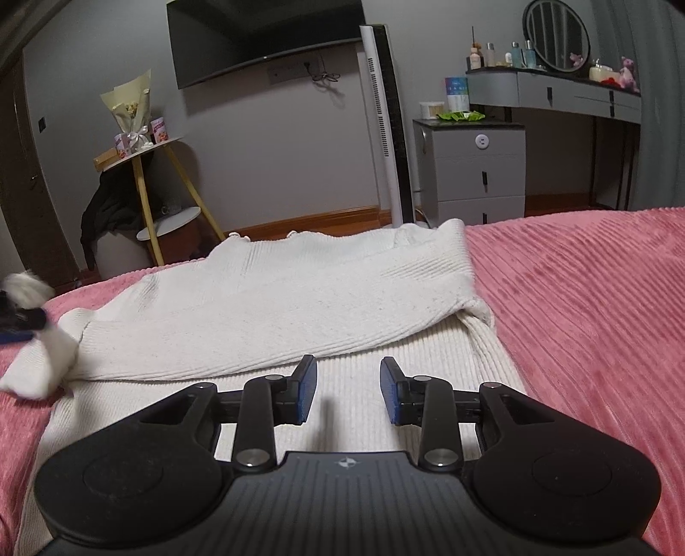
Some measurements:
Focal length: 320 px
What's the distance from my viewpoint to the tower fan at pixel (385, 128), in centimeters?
Estimated at 119.2 cm.
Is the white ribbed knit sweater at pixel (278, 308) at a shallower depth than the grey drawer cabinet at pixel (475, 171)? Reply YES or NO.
YES.
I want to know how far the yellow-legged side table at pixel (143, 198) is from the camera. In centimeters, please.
Estimated at 123.9 cm.
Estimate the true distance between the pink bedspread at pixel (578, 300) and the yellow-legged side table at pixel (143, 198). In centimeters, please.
~159.8 cm
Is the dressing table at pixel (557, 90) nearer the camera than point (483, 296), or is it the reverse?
Point (483, 296), by the look of it.
